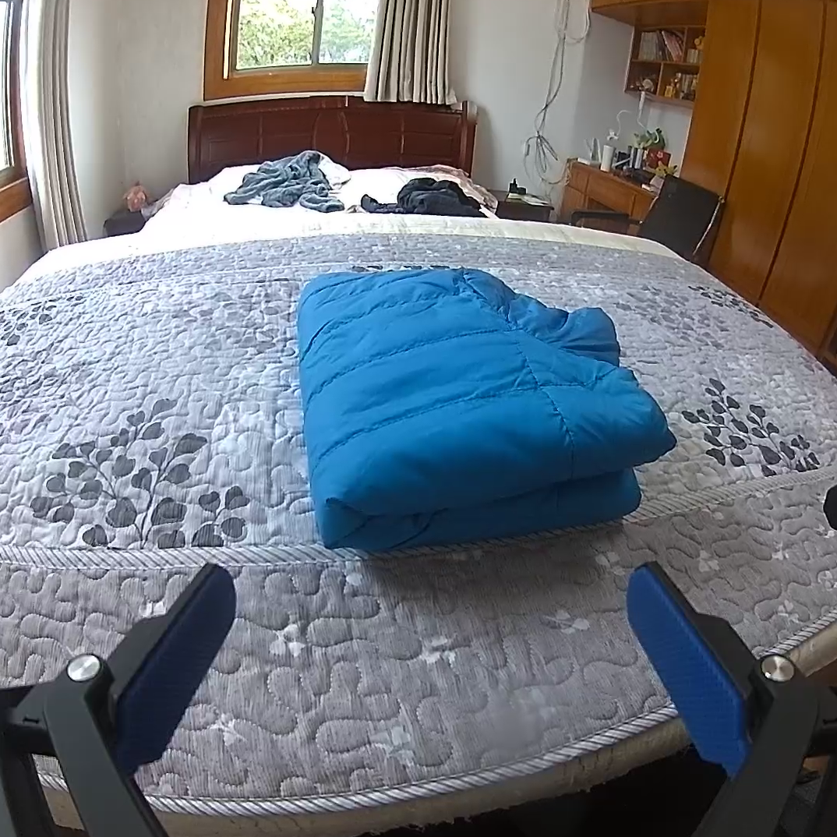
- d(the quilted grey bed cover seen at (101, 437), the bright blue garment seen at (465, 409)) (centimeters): 32
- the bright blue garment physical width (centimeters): 22
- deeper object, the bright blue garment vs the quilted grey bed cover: quilted grey bed cover
